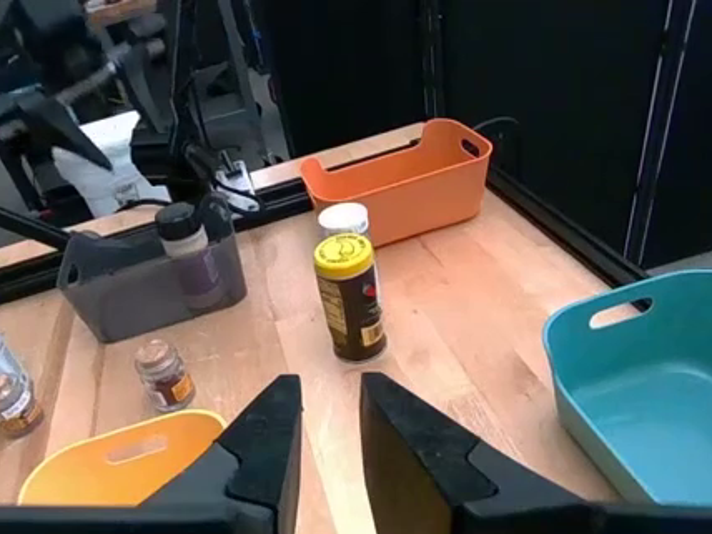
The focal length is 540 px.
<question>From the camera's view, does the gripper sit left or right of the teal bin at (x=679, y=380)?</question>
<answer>left</answer>
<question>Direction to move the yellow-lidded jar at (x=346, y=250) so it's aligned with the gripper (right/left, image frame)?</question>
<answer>left</answer>
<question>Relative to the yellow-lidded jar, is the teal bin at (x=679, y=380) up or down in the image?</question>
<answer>down</answer>
